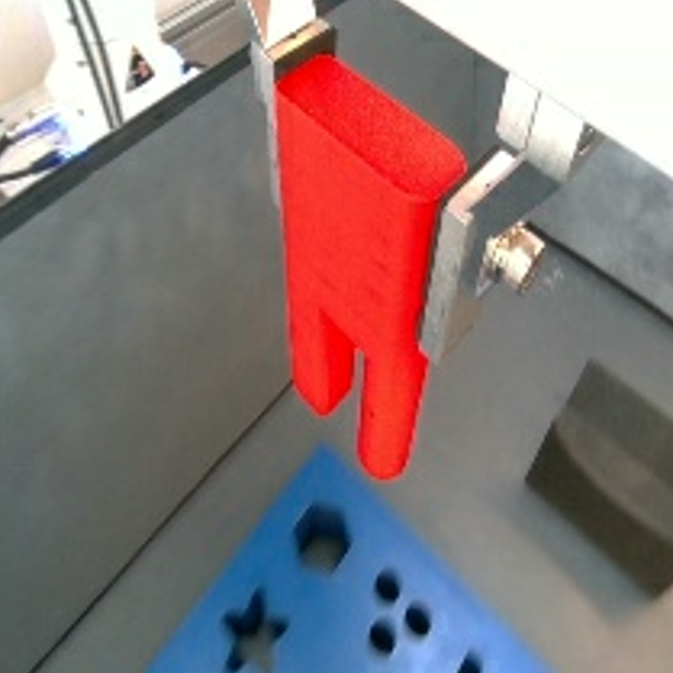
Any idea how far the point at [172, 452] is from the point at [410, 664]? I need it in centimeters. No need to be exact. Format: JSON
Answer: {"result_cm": 23}
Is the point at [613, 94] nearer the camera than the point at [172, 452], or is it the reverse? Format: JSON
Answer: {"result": "point at [613, 94]"}
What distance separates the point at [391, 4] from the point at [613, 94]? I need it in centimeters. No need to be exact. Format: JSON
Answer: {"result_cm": 55}
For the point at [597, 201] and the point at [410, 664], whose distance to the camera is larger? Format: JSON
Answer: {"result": "point at [597, 201]"}
